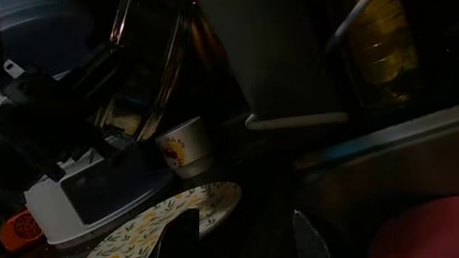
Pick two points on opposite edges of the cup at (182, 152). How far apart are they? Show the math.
Actual span ≈ 7.4 cm
Edges: (166, 161), (208, 140)
Span in the image = √((208 − 166)² + (161 − 140)²) = 47 px
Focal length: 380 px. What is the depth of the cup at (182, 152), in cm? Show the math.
Depth = focal length × actual span / span in the image = 380 × 7.4 / 47 = 59.8 cm
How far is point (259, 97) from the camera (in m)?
0.463
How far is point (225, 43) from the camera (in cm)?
46.1
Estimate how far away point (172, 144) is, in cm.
57.4
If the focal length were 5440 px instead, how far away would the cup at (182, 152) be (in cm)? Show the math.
Depth = focal length × actual span / span in the image = 5440 × 7.4 / 47 = 856.5 cm
